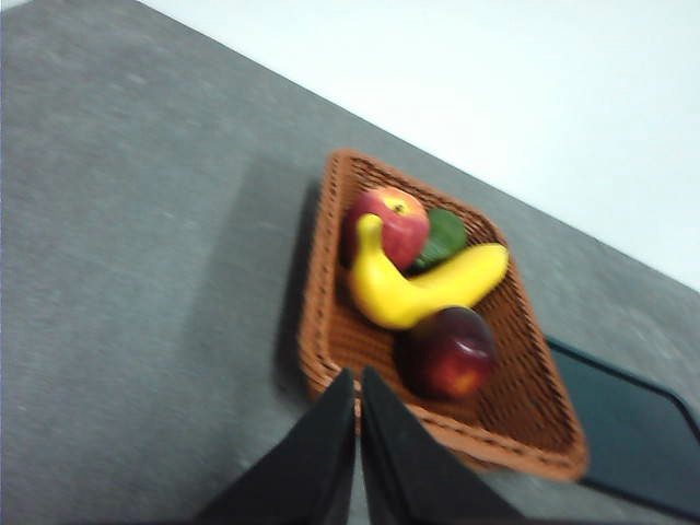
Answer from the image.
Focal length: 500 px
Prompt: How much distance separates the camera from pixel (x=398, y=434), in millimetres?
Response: Estimated at 88 millimetres.

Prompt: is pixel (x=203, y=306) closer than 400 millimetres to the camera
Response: Yes.

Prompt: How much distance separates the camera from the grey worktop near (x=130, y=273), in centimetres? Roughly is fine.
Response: The grey worktop near (x=130, y=273) sits about 32 centimetres away.

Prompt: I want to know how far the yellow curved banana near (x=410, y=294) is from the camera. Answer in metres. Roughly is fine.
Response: About 0.35 metres from the camera.

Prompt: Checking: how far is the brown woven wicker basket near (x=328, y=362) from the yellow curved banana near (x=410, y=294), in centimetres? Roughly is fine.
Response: Somewhere around 12 centimetres.

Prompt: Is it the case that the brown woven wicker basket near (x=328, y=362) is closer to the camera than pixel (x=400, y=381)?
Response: Yes.

